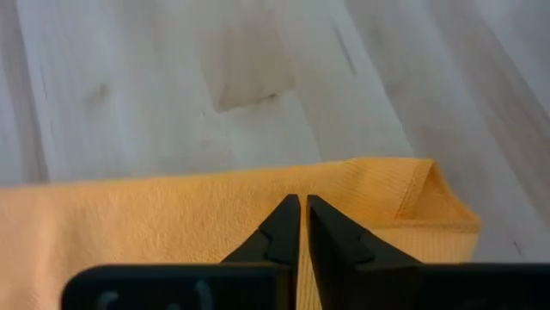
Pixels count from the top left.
### I need to know which of pixel [46, 97] and pixel [155, 216] is farther from the camera.
(A) pixel [46, 97] (B) pixel [155, 216]
A

### From where this photo was taken, how far away is pixel [255, 173]?
(A) 6.2 centimetres (B) 12.3 centimetres
B

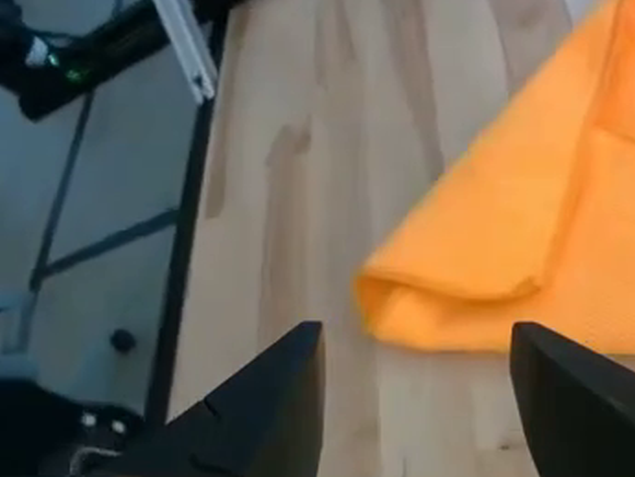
### I need to know which of pixel [264, 343] and pixel [599, 255] is farther from the camera.
(A) pixel [264, 343] (B) pixel [599, 255]
A

### From where this photo was taken, how far away is pixel [102, 205]?
(A) 410.4 centimetres (B) 225.2 centimetres
B

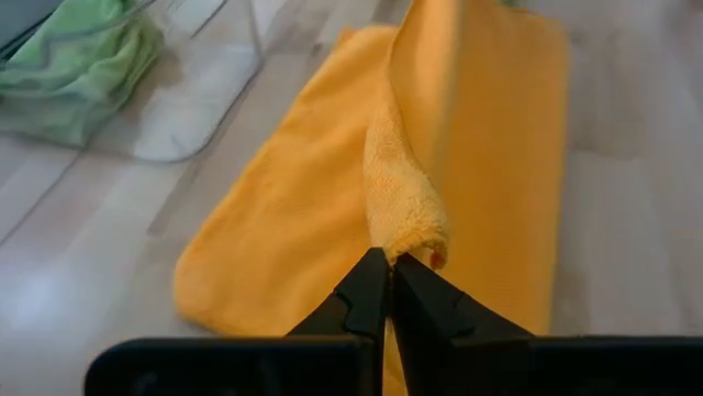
### From where this photo was taken, how far away is pixel [200, 172]?
(A) 24.8 centimetres (B) 131.3 centimetres (C) 75.3 centimetres (D) 43.2 centimetres
A

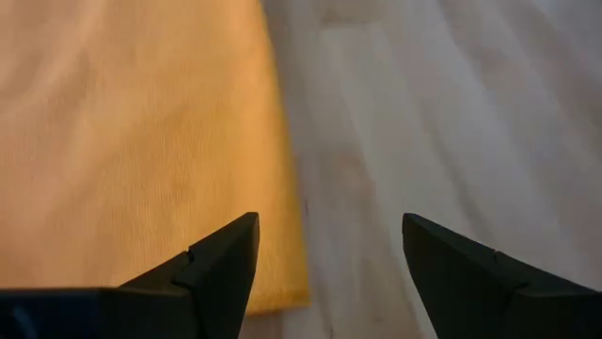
### From where this photo was taken, how far away is pixel [381, 69]?
(A) 37.6 centimetres (B) 19.8 centimetres
B

